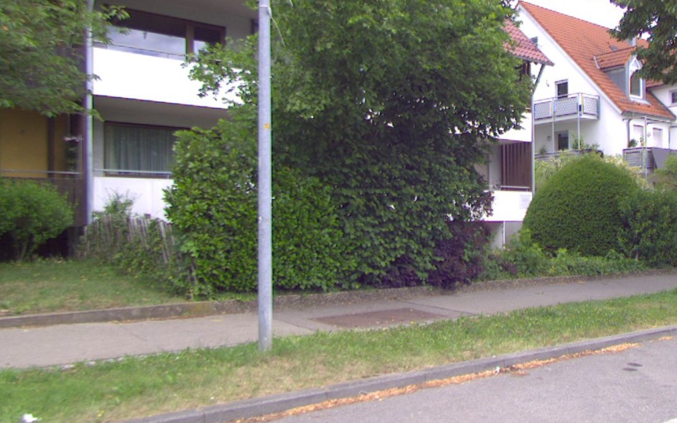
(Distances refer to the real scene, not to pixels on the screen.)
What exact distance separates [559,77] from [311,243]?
27.9 metres

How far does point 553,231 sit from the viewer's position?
1582cm

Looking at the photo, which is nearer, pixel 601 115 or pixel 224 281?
pixel 224 281

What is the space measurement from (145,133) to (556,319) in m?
13.0

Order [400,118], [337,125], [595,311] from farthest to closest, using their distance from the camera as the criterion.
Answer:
[337,125], [400,118], [595,311]

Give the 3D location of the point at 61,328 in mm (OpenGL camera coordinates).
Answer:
(-3064, -1269, -8149)

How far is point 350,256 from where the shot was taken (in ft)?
34.3

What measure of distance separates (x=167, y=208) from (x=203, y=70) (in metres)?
3.03

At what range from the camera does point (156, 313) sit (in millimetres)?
9047

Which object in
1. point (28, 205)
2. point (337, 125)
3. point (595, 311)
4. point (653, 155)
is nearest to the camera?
point (595, 311)

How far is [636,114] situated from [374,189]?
83.0 ft

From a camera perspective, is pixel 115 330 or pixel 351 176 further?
pixel 351 176

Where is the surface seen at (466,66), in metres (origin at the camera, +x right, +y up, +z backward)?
(1.90, 2.06, -9.73)

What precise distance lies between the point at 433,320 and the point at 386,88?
3.54 m

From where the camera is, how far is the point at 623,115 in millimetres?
30763

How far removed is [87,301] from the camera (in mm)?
9225

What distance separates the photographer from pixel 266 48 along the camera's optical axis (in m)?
6.51

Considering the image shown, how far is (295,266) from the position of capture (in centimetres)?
1004

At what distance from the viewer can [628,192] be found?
1533cm

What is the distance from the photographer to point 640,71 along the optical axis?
1414cm

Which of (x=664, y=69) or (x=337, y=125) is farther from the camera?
(x=664, y=69)

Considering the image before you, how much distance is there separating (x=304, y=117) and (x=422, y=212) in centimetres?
259

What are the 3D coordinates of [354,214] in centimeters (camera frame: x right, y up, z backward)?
(27, -4, -1056)
